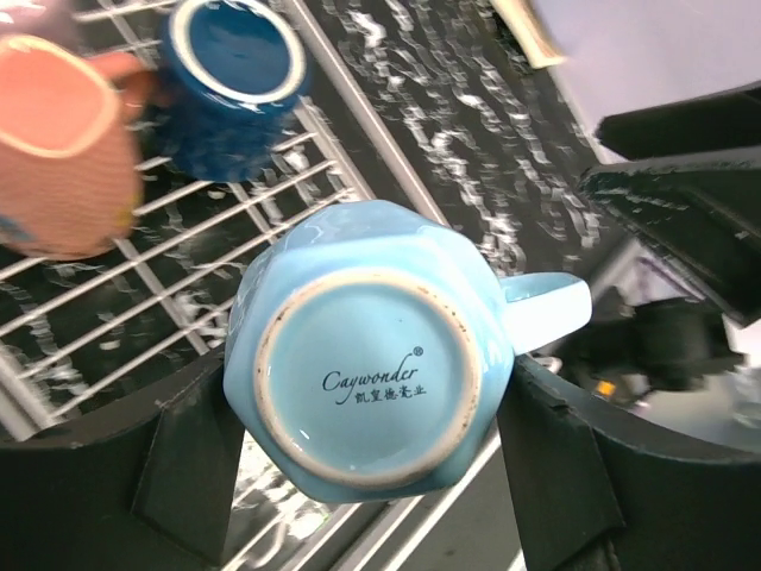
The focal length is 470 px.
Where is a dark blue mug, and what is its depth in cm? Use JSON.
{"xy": [233, 68], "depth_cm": 25.4}
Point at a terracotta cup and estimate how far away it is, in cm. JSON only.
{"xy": [69, 181], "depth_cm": 19.8}
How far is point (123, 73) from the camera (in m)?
0.230
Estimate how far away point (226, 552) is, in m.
0.315
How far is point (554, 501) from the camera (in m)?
0.095
